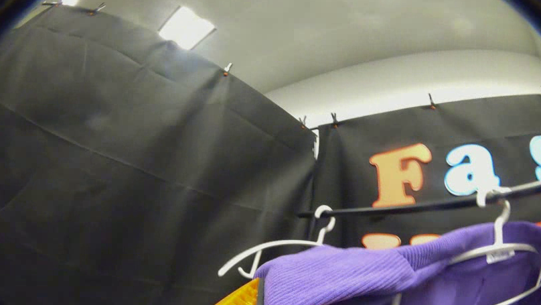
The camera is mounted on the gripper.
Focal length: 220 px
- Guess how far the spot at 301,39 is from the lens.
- 197.3 cm
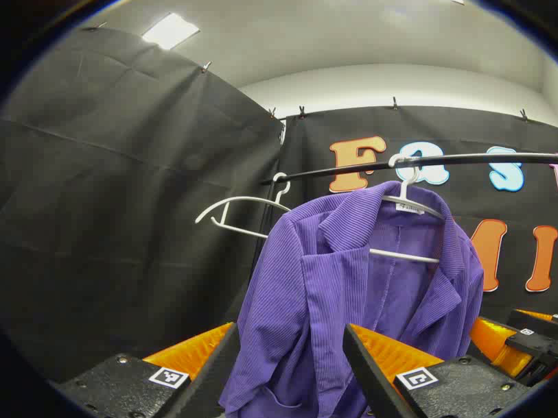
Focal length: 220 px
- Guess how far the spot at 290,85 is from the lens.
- 216.3 cm
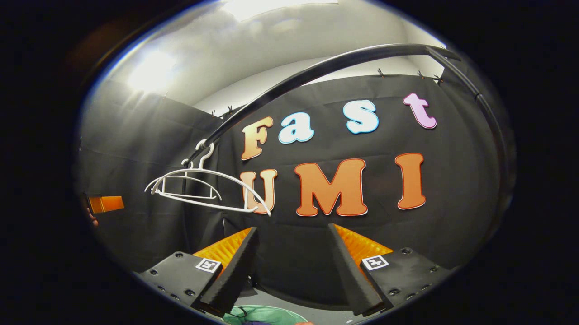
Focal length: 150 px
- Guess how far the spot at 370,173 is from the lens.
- 56.6 cm
